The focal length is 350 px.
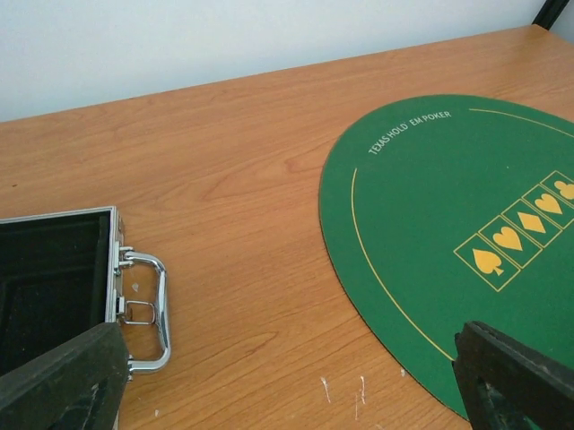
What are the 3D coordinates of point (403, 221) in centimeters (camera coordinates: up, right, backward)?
(-0.6, 13.0, -38.3)

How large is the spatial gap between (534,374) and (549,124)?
596mm

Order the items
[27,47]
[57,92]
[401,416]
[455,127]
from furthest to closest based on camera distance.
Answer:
[455,127] → [57,92] → [27,47] → [401,416]

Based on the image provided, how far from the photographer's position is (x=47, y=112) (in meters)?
0.46

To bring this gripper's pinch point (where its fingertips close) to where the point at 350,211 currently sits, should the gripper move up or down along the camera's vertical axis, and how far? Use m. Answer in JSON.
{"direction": "up", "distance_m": 0.039}

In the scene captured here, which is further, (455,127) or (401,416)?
(455,127)

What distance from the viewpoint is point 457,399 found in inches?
10.87

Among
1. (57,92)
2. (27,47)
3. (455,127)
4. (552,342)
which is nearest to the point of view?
(552,342)

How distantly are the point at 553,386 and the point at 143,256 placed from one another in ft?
1.00

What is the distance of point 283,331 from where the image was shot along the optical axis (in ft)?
0.99

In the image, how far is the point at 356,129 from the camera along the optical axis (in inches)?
18.61

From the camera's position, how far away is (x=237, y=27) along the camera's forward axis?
0.49 meters

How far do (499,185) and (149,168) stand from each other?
42.2 cm

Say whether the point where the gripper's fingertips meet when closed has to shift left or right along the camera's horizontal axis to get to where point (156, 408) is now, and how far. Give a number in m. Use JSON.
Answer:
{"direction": "left", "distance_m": 0.097}

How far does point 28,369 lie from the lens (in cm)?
6.6

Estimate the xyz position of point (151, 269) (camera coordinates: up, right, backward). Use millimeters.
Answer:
(-50, -124, -327)

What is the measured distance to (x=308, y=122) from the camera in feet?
1.57

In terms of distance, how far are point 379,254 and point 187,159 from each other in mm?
244

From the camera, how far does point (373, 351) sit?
0.977ft

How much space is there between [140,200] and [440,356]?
12.94 inches

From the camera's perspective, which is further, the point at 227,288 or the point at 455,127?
the point at 455,127

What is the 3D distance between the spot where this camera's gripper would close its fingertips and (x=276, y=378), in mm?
207

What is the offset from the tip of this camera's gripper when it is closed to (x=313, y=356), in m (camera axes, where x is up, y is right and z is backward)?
(-0.083, 0.023, -0.196)

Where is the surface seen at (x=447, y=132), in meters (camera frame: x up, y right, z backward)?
(0.117, 0.227, -0.485)

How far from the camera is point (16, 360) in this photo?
25.3 centimetres

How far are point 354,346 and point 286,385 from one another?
0.220ft
